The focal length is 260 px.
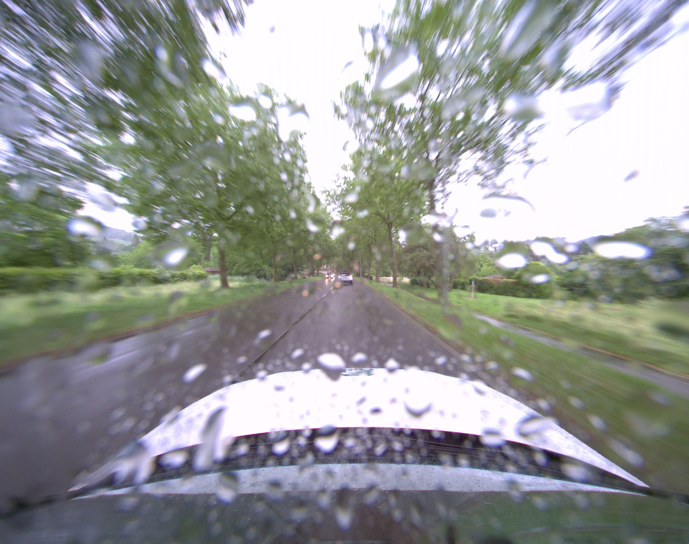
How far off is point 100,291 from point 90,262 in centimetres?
599

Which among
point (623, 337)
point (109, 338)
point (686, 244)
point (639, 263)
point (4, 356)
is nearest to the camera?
point (4, 356)

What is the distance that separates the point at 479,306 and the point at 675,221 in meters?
18.4

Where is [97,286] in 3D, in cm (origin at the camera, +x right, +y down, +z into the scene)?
(-2271, 145, 2322)

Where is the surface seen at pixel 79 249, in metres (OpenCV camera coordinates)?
(-25.10, -1.92, 23.96)

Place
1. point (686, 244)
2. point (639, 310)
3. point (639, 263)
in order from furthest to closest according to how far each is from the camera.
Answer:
point (639, 263), point (686, 244), point (639, 310)

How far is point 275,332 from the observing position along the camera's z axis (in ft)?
21.4

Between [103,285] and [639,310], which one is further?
[103,285]

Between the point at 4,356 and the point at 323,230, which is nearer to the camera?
the point at 4,356

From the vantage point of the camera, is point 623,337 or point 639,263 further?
point 639,263

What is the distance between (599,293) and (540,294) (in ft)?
22.1

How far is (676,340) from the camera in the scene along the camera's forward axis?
9116 millimetres

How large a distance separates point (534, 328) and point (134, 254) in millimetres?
92892

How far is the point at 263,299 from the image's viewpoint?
14577mm

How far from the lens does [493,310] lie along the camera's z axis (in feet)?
62.6

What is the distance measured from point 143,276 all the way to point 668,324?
4030 cm

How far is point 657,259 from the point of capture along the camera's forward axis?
21.2 meters

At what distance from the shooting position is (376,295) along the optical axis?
17.4 m

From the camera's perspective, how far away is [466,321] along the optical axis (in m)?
7.05

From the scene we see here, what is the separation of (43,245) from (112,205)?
22548 mm

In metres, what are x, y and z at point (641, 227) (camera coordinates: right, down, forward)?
(25.28, -3.66, 22.33)

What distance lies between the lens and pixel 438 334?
6.16 metres

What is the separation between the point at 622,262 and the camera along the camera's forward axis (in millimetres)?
25941
